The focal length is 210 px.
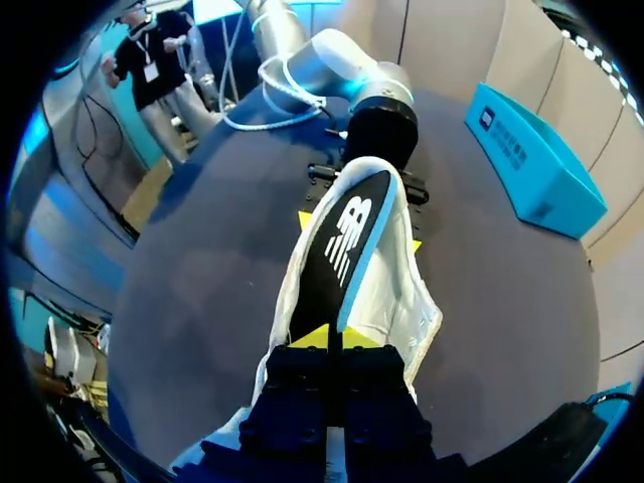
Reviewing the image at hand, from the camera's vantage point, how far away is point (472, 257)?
0.24 metres

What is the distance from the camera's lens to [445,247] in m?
0.24

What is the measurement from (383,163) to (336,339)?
0.350 feet

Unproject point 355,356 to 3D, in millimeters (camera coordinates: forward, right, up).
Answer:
(83, 8, -47)

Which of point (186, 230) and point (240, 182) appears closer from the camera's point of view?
point (186, 230)

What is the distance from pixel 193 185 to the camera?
0.28 metres

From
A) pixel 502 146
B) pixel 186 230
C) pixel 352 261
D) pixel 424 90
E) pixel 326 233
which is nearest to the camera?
pixel 352 261

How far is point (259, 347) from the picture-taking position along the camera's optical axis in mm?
180

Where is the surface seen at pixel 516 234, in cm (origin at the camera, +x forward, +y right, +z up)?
(25.8, 30.0, 2.1)

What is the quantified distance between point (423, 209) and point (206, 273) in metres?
0.29

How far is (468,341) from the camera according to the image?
184mm

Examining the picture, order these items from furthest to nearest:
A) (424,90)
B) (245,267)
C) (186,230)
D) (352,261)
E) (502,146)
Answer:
(424,90), (502,146), (186,230), (245,267), (352,261)

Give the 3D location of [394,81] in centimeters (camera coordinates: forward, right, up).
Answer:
(24.2, 9.0, 25.6)

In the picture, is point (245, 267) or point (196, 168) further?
point (196, 168)

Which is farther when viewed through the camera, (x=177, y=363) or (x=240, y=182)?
(x=240, y=182)

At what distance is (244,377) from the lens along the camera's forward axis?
163 mm

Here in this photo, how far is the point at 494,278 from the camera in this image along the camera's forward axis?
0.726ft

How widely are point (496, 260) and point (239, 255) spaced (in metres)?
0.34

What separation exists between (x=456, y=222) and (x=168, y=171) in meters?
2.24

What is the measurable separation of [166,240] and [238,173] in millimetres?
153

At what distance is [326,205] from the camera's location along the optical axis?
5.49 inches

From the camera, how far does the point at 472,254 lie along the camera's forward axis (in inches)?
9.38

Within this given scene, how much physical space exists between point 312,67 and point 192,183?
26.3 centimetres
